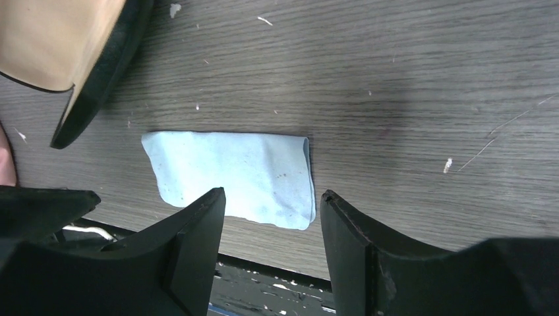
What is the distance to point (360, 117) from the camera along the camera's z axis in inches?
6.06

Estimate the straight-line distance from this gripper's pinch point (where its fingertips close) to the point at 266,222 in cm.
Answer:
6.6

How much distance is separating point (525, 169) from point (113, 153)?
0.296 meters

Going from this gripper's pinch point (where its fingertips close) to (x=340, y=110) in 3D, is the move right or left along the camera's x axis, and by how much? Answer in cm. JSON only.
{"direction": "right", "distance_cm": 3.9}

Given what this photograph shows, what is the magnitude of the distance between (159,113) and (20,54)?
11.4 cm

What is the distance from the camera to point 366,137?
0.515ft

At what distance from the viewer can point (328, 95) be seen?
0.157m

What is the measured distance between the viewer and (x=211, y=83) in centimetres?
18.7

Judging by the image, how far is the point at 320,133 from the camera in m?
0.168

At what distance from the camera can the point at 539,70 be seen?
0.116 meters

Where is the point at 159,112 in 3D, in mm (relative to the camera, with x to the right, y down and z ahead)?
(-89, -37, 218)

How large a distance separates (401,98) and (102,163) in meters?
0.270

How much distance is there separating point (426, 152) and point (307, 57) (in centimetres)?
8.0

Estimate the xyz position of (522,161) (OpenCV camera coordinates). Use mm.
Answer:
(113, 0, 130)

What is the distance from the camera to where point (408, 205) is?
160 mm

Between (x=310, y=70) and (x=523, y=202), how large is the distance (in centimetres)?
12.4

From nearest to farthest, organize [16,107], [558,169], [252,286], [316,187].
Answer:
[558,169]
[316,187]
[252,286]
[16,107]

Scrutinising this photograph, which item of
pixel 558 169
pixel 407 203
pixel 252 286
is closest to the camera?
pixel 558 169

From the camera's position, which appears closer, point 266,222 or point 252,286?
point 266,222

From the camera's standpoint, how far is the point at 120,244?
7.6 centimetres

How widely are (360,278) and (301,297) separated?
0.531 ft

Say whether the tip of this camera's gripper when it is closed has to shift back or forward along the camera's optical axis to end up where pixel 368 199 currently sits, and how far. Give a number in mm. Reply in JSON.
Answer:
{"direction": "forward", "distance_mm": 20}

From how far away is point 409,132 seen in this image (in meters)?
0.146

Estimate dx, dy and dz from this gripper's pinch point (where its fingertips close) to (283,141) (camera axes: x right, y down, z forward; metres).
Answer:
(0.007, -0.031, 0.030)

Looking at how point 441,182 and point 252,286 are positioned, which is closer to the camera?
point 441,182

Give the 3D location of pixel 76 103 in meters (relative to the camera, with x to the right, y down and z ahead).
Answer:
(-0.125, -0.036, 0.177)

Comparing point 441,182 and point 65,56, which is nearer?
point 441,182
